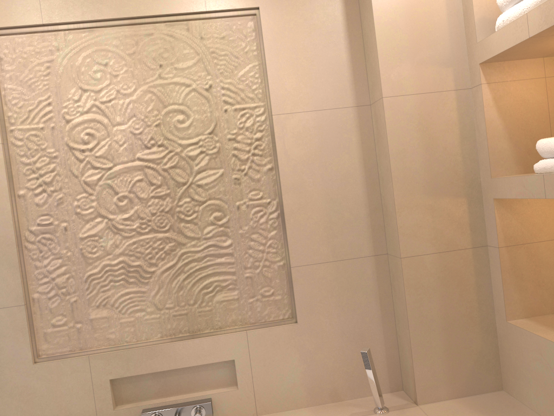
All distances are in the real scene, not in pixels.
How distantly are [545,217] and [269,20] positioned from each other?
1363 mm

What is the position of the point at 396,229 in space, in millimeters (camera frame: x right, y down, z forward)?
(479, 88, 1918)

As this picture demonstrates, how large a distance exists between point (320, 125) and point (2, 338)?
1531mm

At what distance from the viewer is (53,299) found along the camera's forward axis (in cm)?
193

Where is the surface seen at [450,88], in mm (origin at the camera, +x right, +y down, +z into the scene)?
(697, -480, 1922)

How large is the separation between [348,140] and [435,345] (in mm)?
909

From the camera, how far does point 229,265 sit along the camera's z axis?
2015mm

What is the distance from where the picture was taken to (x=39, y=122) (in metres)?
1.91

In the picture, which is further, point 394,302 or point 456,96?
point 394,302

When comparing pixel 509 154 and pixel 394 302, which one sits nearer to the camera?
pixel 509 154

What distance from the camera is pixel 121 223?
1960 millimetres

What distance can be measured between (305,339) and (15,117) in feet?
4.85

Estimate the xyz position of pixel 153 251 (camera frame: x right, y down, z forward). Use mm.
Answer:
(-508, 177, 1979)

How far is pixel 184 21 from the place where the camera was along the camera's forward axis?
197 centimetres

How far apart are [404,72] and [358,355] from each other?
46.8 inches

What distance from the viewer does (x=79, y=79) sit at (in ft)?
6.32

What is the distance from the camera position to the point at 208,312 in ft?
6.57

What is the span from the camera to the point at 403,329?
199 cm

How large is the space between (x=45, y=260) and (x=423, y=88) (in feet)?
5.45

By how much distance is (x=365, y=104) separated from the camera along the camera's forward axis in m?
2.04
